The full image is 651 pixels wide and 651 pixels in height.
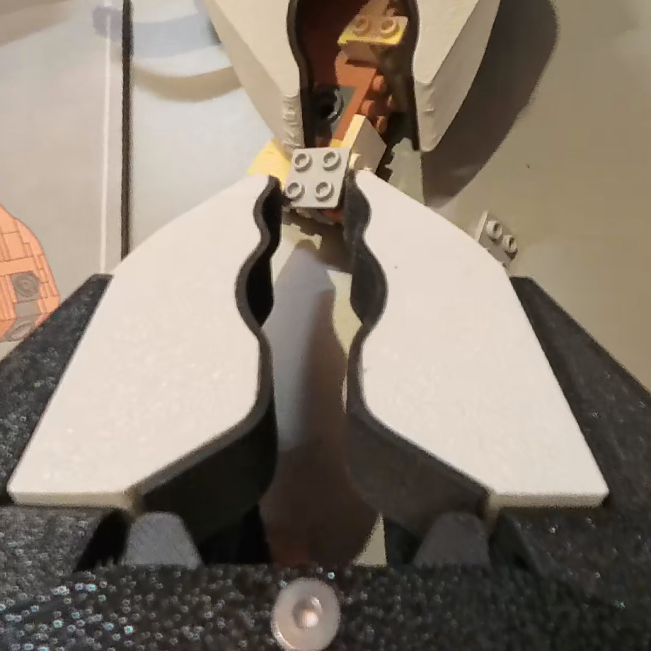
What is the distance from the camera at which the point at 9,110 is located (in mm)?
188

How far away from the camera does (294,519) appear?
153 millimetres

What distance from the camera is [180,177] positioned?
0.176m

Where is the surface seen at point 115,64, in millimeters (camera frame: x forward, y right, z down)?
(185, -73, -92)

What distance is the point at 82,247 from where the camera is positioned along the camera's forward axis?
173 millimetres

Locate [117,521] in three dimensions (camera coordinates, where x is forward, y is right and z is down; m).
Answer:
(0.066, -0.022, 0.020)

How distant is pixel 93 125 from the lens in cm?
18.2

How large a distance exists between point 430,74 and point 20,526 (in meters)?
0.114

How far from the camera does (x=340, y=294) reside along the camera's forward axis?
0.531 ft

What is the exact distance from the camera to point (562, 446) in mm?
72

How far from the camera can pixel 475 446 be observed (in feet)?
0.235

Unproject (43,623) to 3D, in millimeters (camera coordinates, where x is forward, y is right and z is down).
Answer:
(53, -24, 24)

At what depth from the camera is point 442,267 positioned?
0.096m
